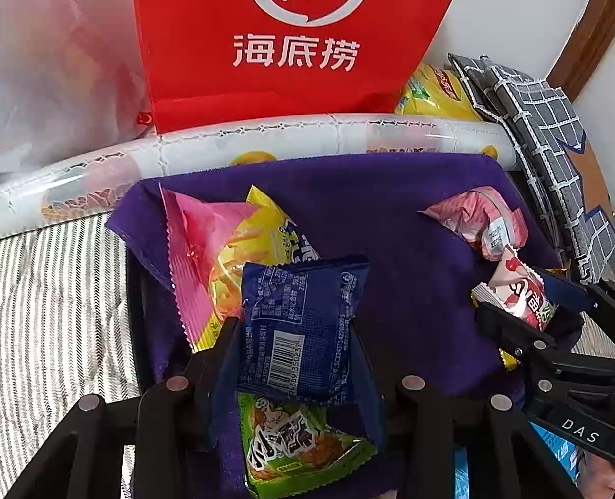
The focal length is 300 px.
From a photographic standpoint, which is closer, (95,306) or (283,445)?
(283,445)

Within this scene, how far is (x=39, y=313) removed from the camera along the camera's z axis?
0.147 meters

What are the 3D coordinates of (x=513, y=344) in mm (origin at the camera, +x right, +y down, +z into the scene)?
(106, 48, 124)

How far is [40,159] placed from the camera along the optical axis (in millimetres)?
148

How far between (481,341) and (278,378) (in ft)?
0.560

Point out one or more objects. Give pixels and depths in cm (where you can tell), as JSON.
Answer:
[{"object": "blue packet", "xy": [304, 326], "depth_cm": 11.0}, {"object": "striped bed", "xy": [27, 301]}]

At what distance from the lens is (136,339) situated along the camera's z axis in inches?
5.11

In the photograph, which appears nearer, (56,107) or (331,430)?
(331,430)

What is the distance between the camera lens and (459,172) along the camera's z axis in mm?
255

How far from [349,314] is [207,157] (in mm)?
136

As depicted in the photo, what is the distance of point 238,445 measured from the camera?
0.137m

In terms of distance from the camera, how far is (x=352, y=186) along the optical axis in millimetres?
229

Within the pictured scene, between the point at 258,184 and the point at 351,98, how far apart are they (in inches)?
4.70

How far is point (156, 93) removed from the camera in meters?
0.186

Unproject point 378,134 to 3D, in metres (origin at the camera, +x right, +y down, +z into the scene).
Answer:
(0.056, -0.089, 0.220)

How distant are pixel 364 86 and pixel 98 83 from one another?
0.218 metres

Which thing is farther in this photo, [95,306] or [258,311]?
[95,306]

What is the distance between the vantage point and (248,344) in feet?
0.361
